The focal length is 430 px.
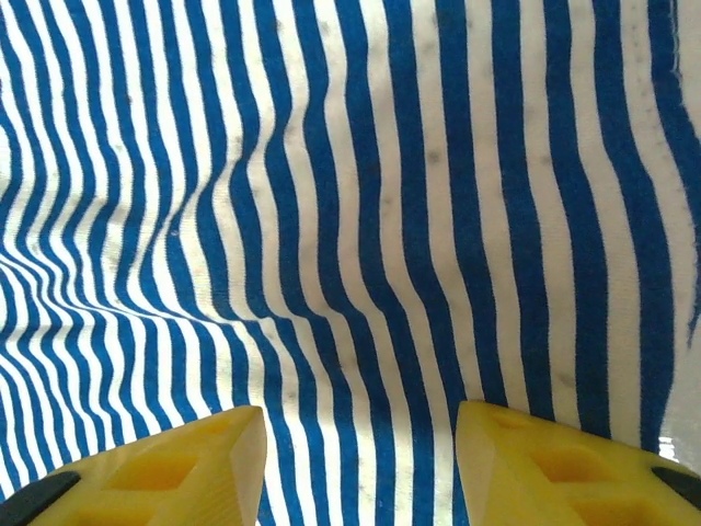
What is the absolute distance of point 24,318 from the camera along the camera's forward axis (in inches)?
5.08

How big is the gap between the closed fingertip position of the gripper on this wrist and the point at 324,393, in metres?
0.01

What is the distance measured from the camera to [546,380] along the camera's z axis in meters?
0.08

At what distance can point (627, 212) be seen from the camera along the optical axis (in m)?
0.07

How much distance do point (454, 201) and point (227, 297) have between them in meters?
0.06

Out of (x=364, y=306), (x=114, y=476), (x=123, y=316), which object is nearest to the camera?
(x=114, y=476)

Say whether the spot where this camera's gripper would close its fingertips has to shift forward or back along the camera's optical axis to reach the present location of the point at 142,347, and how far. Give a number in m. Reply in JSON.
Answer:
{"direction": "forward", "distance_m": 0.024}

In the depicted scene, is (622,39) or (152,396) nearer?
(622,39)

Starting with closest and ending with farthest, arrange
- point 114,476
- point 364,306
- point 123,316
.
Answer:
point 114,476
point 364,306
point 123,316

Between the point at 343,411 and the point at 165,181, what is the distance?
6.9cm

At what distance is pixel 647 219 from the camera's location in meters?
0.07

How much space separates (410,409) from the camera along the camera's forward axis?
9.6 centimetres

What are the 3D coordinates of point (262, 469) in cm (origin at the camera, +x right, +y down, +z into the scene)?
(-1.9, 4.4, 9.3)

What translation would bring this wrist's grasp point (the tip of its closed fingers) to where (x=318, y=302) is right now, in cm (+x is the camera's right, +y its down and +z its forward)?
(-0.9, -2.6, 0.4)

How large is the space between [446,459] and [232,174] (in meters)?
0.08

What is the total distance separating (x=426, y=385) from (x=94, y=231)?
9.1cm

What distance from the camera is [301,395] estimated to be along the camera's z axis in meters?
0.10

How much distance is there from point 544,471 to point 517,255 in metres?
0.04

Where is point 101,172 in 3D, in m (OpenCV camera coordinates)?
(-0.062, -0.024, 0.107)

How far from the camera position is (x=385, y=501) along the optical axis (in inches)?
4.04

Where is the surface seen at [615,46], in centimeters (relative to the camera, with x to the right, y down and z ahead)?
(4.2, -3.5, 6.8)

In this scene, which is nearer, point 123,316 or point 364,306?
point 364,306

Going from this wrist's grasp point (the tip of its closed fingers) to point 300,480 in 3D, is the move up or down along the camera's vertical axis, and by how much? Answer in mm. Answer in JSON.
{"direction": "down", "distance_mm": 20}

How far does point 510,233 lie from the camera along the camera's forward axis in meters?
0.08

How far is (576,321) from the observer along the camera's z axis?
0.08 meters

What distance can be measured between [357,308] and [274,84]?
50 mm

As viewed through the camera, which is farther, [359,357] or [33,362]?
[33,362]
